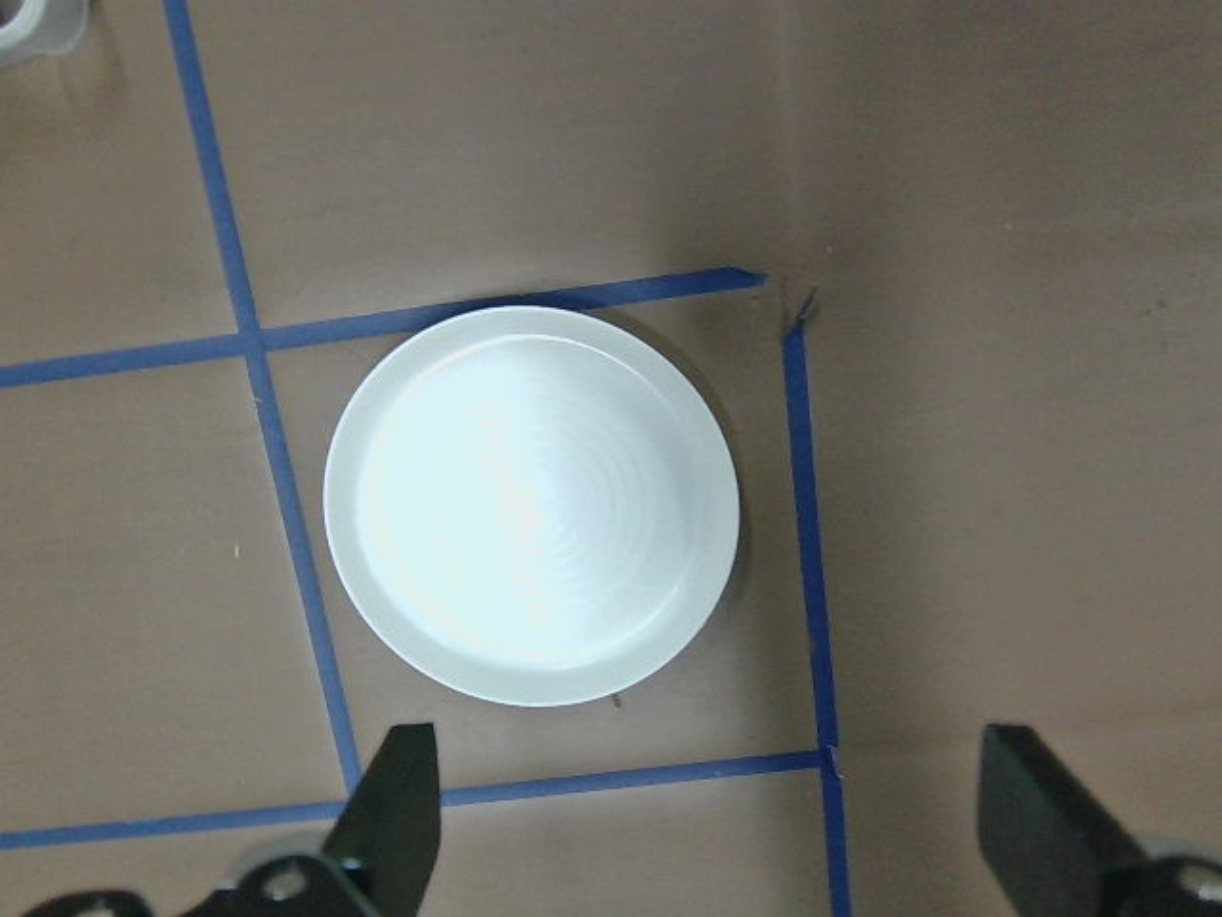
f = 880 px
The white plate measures seventeen centimetres across.
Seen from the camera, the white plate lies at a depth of thirty-five centimetres.
